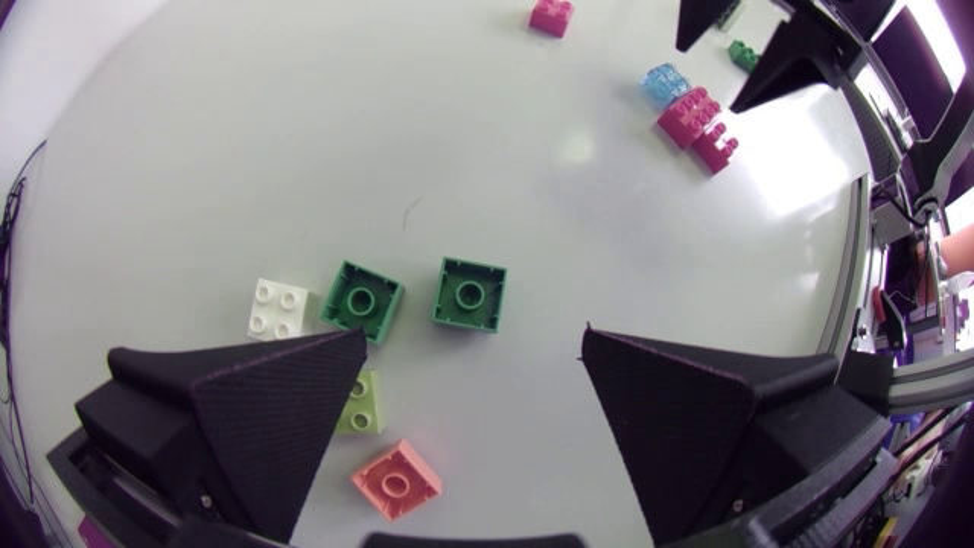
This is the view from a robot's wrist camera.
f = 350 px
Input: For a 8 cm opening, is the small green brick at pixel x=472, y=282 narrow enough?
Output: Yep.
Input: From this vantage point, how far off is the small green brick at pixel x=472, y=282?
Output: 16.2 cm.
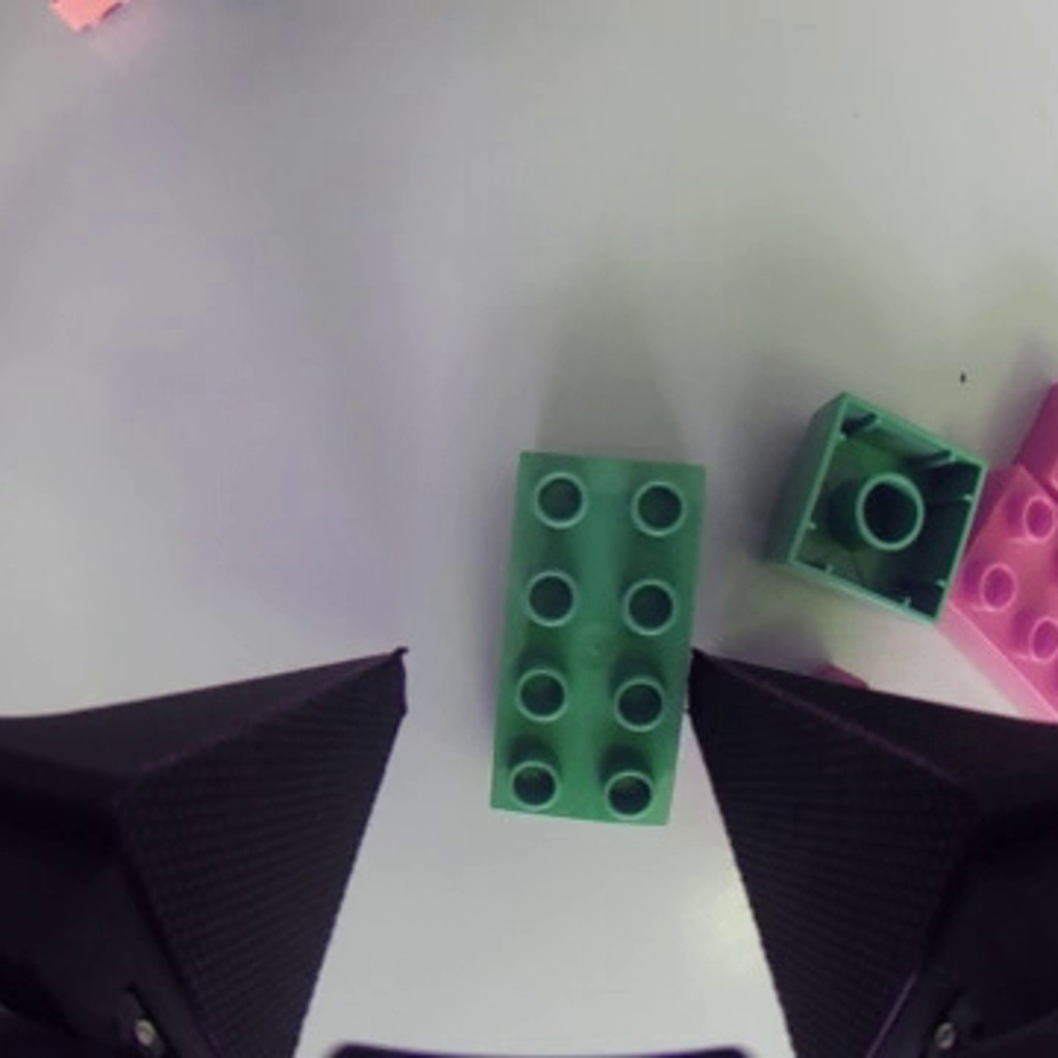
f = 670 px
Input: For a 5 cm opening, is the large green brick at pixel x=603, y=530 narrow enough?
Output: Yep.
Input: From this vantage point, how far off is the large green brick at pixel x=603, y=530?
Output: 10.9 cm.
